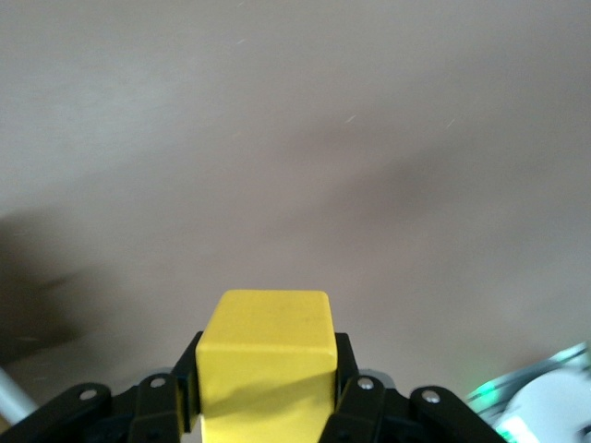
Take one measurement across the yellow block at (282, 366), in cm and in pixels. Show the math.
Actual span ≈ 4.9 cm
Opposite edges: (197, 366), (337, 366)
Apparent span = 337 - 197 = 140 px
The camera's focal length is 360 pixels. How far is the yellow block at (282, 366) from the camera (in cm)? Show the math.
Depth = focal length * actual span / apparent span = 360 * 4.9 / 140 = 12.6 cm
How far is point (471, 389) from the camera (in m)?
0.572
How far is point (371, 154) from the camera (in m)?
0.429
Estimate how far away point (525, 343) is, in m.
0.551
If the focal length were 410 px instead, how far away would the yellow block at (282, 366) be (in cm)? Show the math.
Depth = focal length * actual span / apparent span = 410 * 4.9 / 140 = 14.4 cm
